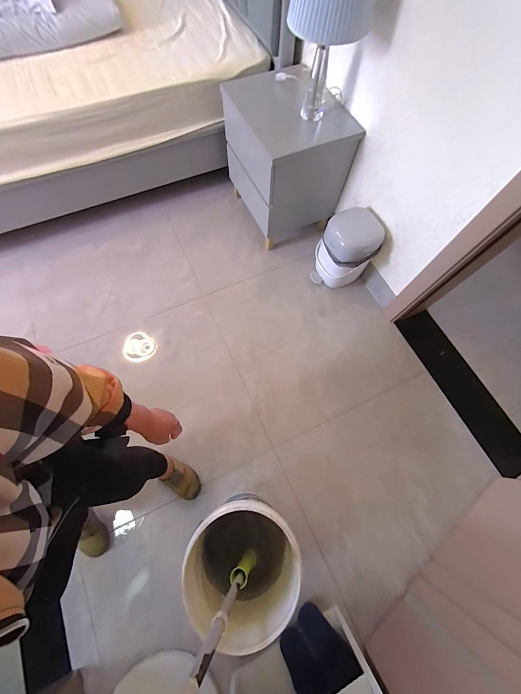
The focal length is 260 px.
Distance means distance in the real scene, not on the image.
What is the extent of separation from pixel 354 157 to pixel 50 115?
1236mm

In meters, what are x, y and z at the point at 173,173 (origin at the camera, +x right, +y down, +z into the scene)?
(-0.463, -0.927, 1.398)

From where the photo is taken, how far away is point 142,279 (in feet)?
4.501

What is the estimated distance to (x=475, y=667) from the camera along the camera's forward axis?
696mm

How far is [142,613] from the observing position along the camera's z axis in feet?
2.952

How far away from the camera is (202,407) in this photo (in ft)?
3.866

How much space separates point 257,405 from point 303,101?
128.9cm

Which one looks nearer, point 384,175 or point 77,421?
point 77,421

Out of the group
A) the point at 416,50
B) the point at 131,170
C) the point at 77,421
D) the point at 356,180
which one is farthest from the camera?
the point at 131,170

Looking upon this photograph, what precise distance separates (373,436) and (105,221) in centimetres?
173.0

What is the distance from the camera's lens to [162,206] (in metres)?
1.487

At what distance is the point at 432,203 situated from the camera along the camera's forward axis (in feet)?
2.941

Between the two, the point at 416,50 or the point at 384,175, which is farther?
the point at 384,175

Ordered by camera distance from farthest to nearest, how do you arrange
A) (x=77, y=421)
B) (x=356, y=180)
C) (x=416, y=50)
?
(x=356, y=180), (x=416, y=50), (x=77, y=421)

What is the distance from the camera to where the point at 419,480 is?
1.011m

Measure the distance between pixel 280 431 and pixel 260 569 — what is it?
1.545ft

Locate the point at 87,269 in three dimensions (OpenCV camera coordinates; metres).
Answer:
(-0.890, -0.397, 1.345)

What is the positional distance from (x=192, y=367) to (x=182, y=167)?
1.066 m

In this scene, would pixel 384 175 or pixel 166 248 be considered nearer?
pixel 384 175

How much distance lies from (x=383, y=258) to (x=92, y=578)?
1.693 meters

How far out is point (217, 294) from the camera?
1351mm

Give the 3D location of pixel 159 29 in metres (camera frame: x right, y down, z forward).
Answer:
(-0.510, -1.603, 1.319)

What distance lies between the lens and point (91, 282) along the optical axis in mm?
1324
